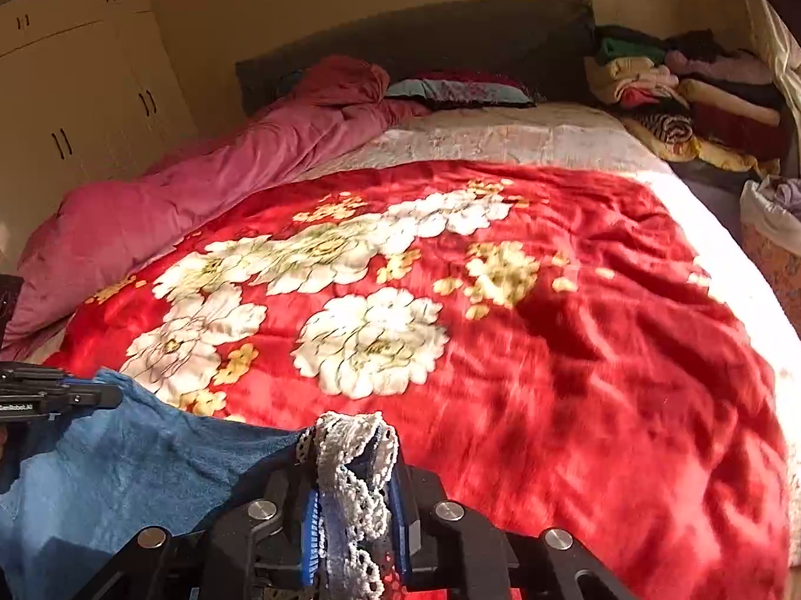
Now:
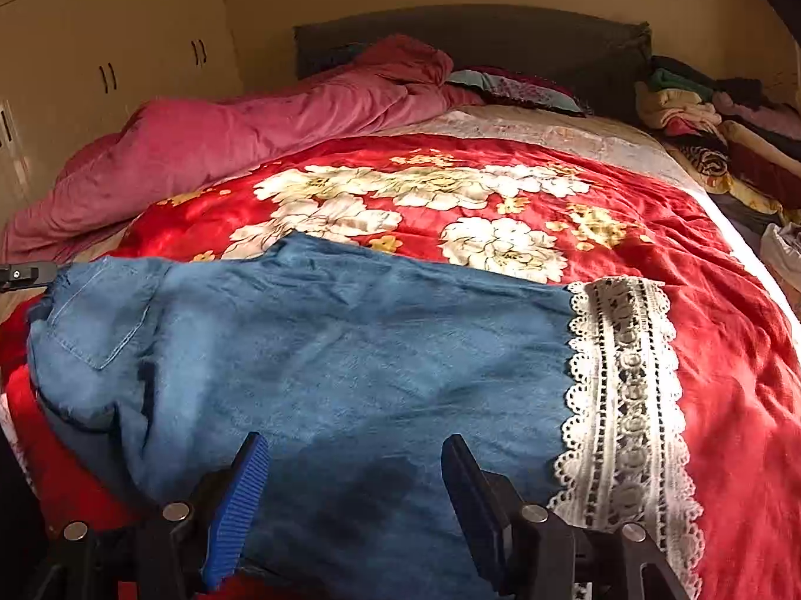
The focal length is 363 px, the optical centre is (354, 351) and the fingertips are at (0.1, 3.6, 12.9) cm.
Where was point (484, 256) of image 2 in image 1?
[341, 357]
